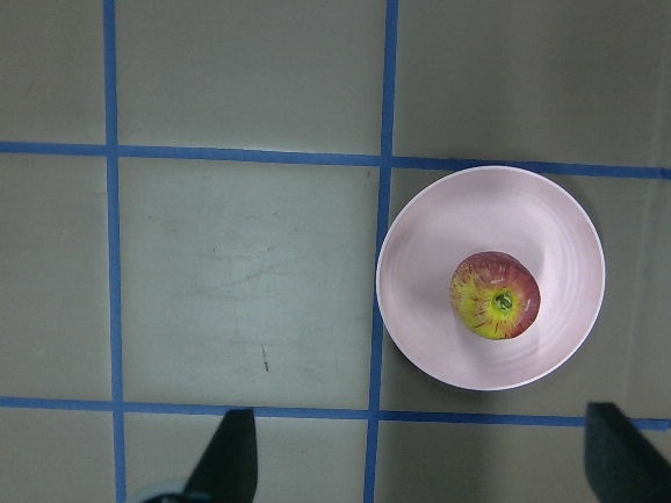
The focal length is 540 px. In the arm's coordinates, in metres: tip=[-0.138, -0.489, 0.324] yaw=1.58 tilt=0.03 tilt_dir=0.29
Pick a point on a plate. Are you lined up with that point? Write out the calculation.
Plate: pixel (418, 281)
Going straight down, the gripper lands at: (386, 245)
Gap right in the image ≈ 0.030 m
Gap up in the image ≈ -0.038 m
Image right, in the arm's axes = (cos(yaw), sin(yaw)) = (cos(1.58), sin(1.58)) = (-0.009, 1.000)
Image up, in the arm's axes = (-sin(yaw), cos(yaw)) = (-1.000, -0.009)
Move = gap right × image right + gap up × image up = 0.030 × (-0.009, 1.000) + (-0.038) × (-1.000, -0.009) = (0.038, 0.030) m
New position = tip + move = (-0.138, -0.489) + (0.038, 0.030) = (-0.100, -0.459) m
Length of the move = √(0.038² + 0.030²) = 0.048 m
Lined up (within 0.02 m)? 0.048 ≥ 0.02, so no
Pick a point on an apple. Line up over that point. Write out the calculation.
Apple: pixel (496, 296)
Going straight down, the gripper lands at: (386, 245)
Gap right in the image ≈ 0.085 m
Gap up in the image ≈ -0.034 m
Image right, in the arm's axes = (cos(yaw), sin(yaw)) = (cos(1.58), sin(1.58)) = (-0.009, 1.000)
Image up, in the arm's axes = (-sin(yaw), cos(yaw)) = (-1.000, -0.009)
Move = gap right × image right + gap up × image up = 0.085 × (-0.009, 1.000) + (-0.034) × (-1.000, -0.009) = (0.033, 0.085) m
New position = tip + move = (-0.138, -0.489) + (0.033, 0.085) = (-0.105, -0.404) m
Length of the move = √(0.033² + 0.085²) = 0.091 m
Already lined up (within 0.02 m)? 0.091 ≥ 0.02, so no
